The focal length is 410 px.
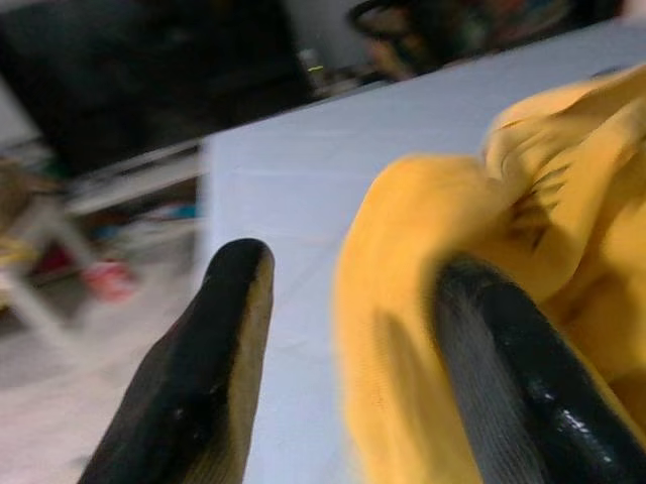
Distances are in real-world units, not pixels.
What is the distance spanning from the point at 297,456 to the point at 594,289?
15.5 centimetres

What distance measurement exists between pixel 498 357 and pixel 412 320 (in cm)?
3.1

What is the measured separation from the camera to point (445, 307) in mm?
85

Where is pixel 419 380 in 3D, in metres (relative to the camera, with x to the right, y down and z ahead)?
(0.023, 0.033, 0.098)

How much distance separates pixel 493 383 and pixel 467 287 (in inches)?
0.73

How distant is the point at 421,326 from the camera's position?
0.094m

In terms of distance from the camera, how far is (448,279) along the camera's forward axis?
0.085m

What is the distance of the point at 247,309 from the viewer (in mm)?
72

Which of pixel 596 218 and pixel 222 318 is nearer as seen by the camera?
pixel 222 318

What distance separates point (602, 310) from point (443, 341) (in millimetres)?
63

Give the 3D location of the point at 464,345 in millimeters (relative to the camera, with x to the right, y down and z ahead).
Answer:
(27, 19, 78)

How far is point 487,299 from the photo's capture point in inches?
2.90

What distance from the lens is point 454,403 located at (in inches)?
3.44

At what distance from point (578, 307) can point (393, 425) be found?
6.7 centimetres

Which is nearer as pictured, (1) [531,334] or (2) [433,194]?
(1) [531,334]

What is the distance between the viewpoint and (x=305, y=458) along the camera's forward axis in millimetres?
201

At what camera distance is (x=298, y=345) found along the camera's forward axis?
260 mm

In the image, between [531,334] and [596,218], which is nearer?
[531,334]

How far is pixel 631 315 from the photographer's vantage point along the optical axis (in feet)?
0.362

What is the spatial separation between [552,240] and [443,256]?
5.0 centimetres

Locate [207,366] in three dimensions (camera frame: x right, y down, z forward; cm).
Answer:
(-1.7, 1.8, 6.0)
